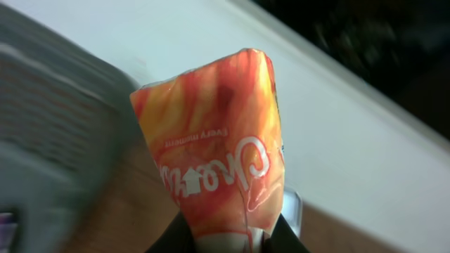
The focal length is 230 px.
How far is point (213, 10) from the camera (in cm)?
40.2
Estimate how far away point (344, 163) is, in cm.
57.4
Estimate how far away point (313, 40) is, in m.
0.42
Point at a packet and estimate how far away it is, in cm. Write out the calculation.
Position in the image: (207, 112)
Edge pixels: (164, 182), (281, 139)
Span in pixels = √((281 - 164)² + (182 - 139)²) = 125 px
Real span ≈ 3.9 cm
Depth = focal length · real span / span in pixels = 230 · 3.9 / 125 = 7.2 cm
